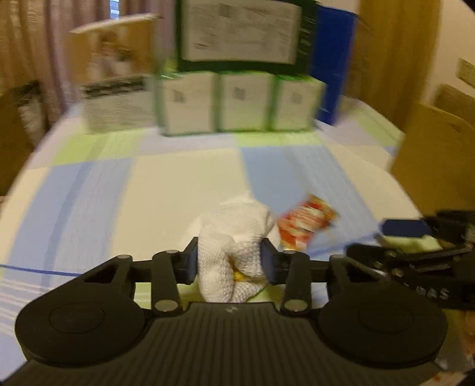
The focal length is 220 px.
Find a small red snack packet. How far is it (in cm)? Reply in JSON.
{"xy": [314, 215], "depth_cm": 20.2}
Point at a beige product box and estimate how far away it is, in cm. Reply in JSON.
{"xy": [112, 66], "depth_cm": 25.2}
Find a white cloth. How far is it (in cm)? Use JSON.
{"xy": [231, 231], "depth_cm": 13.4}
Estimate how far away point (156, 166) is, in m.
0.267
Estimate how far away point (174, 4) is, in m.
0.194
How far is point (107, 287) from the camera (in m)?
0.063
